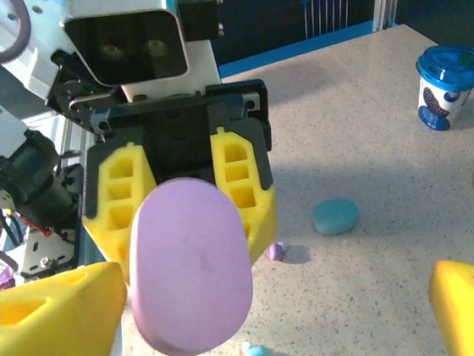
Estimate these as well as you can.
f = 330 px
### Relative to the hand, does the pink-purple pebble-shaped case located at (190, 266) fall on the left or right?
left

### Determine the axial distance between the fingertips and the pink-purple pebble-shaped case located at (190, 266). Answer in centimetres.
1.2

